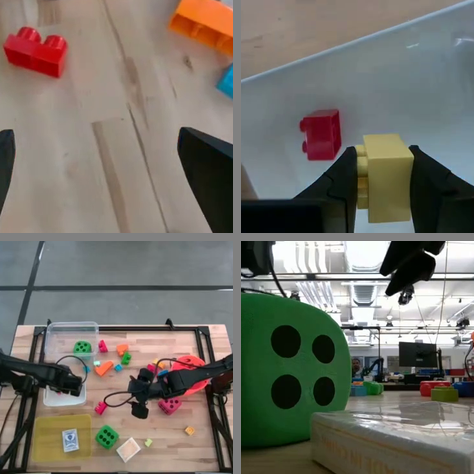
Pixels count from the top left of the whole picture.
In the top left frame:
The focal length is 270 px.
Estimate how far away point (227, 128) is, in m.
0.288
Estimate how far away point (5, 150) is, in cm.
9.3
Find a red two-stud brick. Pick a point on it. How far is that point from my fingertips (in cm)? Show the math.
Where the fingertips would meet: at (103, 143), depth ~ 10.9 cm
Red two-stud brick: at (35, 51), depth ~ 27.8 cm
Forward = object depth - fingertip depth = 27.8 - 10.9 = 16.9 cm
Right of the fingertips ~ -5.3 cm
Down from the fingertips ~ -6.7 cm
Straight-line distance = sqrt(forward**2 + right**2 + down**2) = sqrt(16.9**2 + (-5.3)**2 + (-6.7)**2) = 18.9 cm
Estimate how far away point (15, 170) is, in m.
0.273
